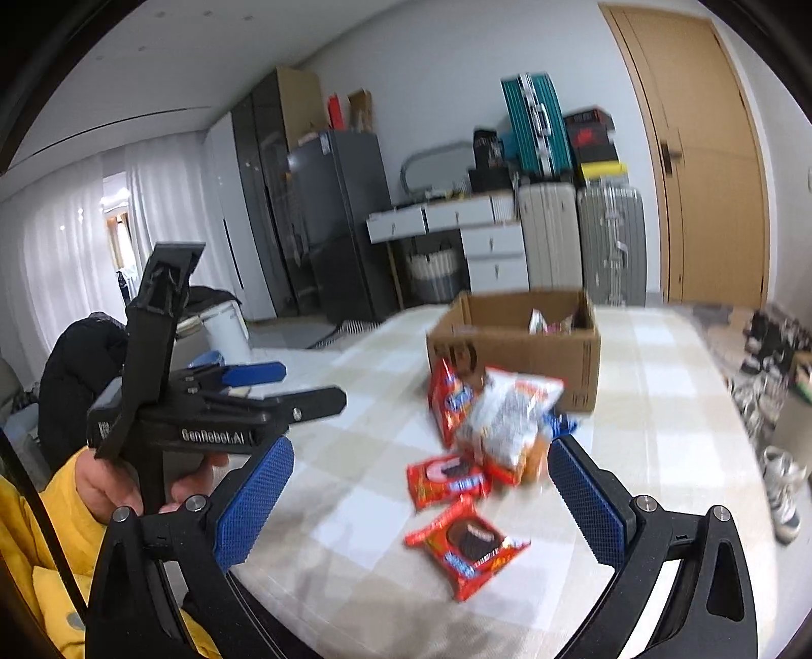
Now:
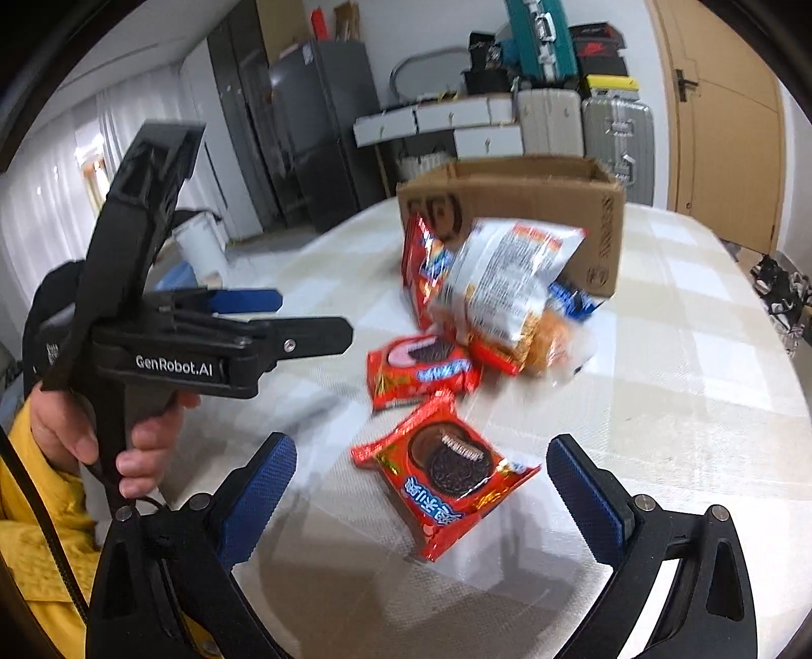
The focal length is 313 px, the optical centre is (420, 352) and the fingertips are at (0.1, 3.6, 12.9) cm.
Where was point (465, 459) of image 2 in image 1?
[483, 540]
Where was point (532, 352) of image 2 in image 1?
[526, 469]
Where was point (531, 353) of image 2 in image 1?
[525, 470]
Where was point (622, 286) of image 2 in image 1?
[601, 401]
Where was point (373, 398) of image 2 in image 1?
[415, 501]
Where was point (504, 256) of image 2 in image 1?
[508, 406]
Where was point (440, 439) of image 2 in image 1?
[466, 528]
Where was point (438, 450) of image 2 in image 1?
[466, 535]
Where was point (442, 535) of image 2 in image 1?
[470, 585]
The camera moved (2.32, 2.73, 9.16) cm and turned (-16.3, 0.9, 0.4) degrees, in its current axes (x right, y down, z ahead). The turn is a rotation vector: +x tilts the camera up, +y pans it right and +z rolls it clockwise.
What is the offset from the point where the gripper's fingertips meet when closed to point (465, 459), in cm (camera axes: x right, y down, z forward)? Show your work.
Same point in image 1: (483, 540)
Lens distortion: too large to triangulate
Depth by eye ≈ 14.2 cm
Right of the camera ≈ 2.1 cm
Down from the camera ≈ 5.1 cm
From the fingertips = (right, down, depth) - fingertips = (2.1, 5.1, 14.2) - (0.1, 3.6, 12.9) = (2.0, 1.5, 1.3) cm
Between the fingers? maybe
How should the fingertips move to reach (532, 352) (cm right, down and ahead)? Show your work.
Same point in image 1: (526, 469)
Lens distortion: too large to triangulate
Depth by eye ≈ 17.6 cm
Right of the camera ≈ 6.6 cm
Down from the camera ≈ 0.0 cm
From the fingertips = (right, down, depth) - fingertips = (6.6, 0.0, 17.6) - (0.1, 3.6, 12.9) = (6.5, -3.6, 4.7) cm
Between the fingers? no
